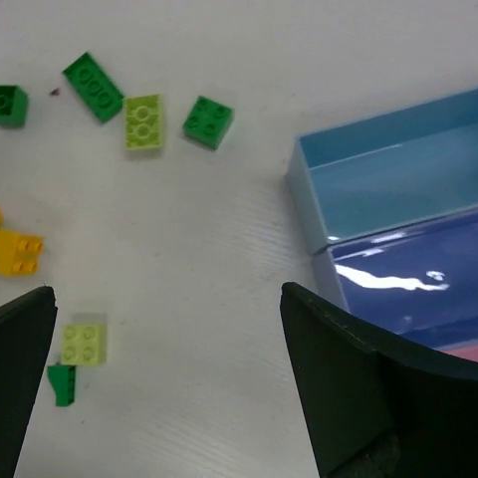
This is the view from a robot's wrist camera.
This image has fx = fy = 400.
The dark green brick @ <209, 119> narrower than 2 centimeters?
No.

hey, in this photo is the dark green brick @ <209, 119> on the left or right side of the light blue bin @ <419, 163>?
Left.

